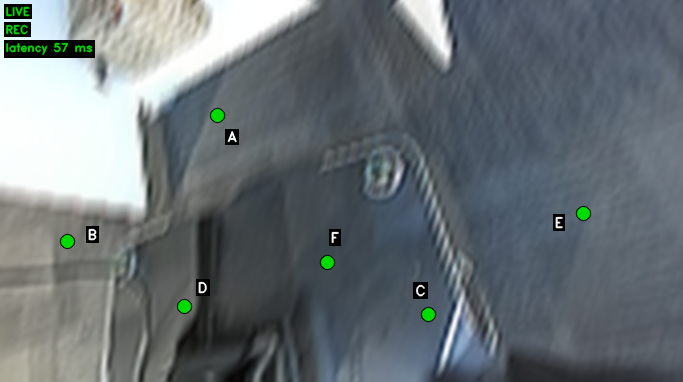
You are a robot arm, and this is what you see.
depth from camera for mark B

120cm

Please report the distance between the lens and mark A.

103cm

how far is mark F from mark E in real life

49cm

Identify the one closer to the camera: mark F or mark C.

mark C

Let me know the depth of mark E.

64cm

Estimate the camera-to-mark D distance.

60cm

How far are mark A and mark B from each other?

71cm

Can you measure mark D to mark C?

41cm

